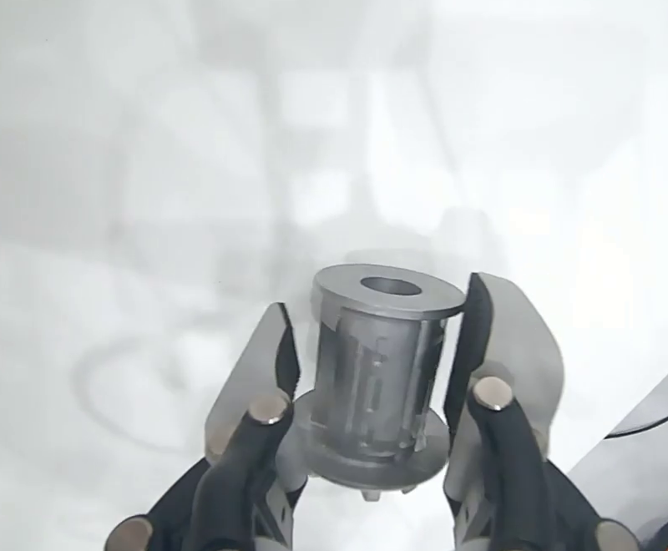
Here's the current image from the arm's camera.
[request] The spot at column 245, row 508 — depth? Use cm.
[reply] 6.9cm
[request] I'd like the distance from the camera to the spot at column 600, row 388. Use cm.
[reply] 15.7cm
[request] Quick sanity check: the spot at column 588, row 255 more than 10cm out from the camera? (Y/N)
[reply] Y
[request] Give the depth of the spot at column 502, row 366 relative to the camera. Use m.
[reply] 0.084m
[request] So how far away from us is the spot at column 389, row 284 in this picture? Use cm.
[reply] 11.7cm
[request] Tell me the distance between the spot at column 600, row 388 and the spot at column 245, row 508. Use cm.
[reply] 15.5cm
